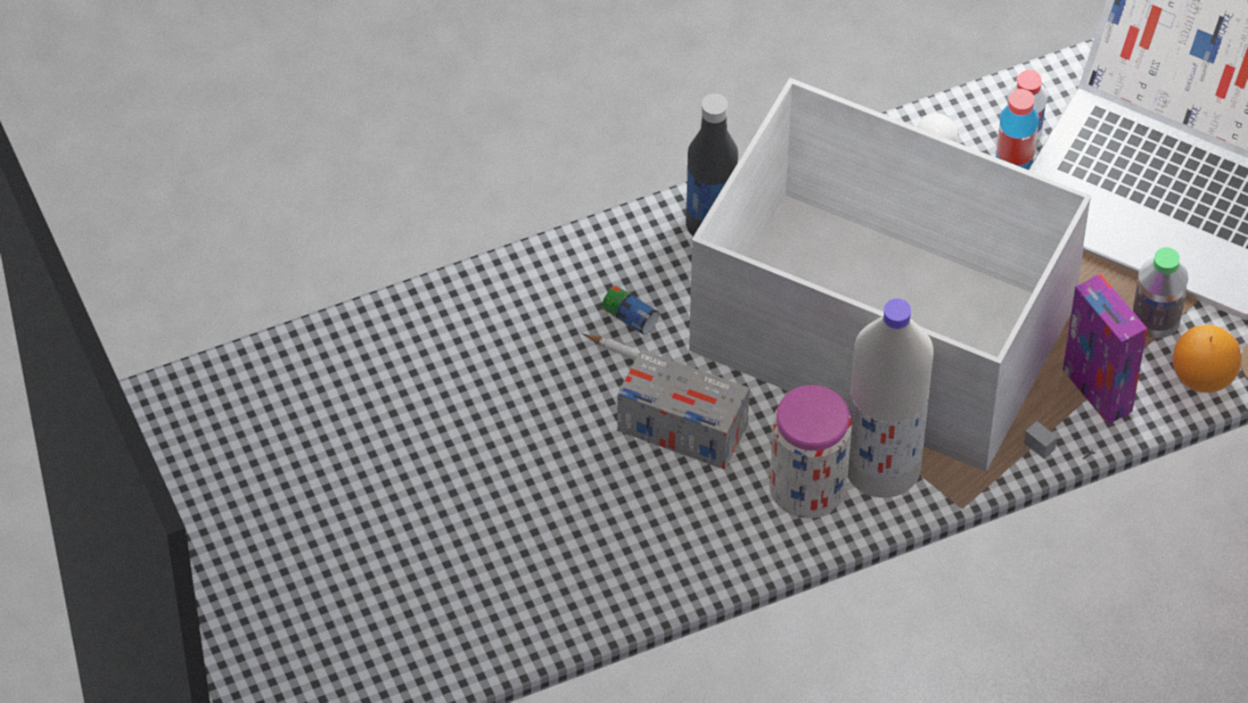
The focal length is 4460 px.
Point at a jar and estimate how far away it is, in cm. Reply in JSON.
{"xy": [809, 451], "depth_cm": 498.3}
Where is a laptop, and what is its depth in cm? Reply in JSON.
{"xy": [1163, 142], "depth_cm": 538.9}
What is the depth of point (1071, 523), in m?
6.217
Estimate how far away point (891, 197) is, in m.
5.257
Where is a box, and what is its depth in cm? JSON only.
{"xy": [683, 409], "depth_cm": 508.7}
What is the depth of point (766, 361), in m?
5.168
